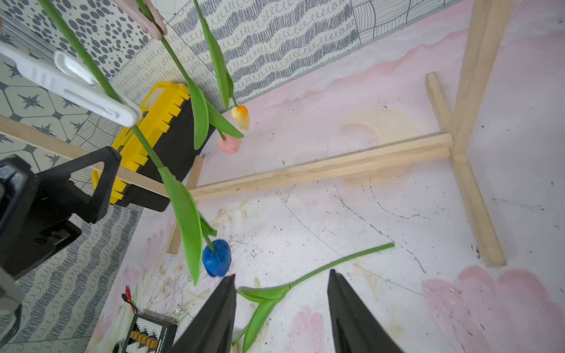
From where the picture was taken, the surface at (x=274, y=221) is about 38.6cm away.
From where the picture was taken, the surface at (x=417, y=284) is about 23.8cm away.
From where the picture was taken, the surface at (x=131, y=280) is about 55.7cm away.
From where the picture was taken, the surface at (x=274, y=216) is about 39.2cm away.
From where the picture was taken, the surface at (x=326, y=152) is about 39.2cm away.
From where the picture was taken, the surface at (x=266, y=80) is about 61.3cm away.
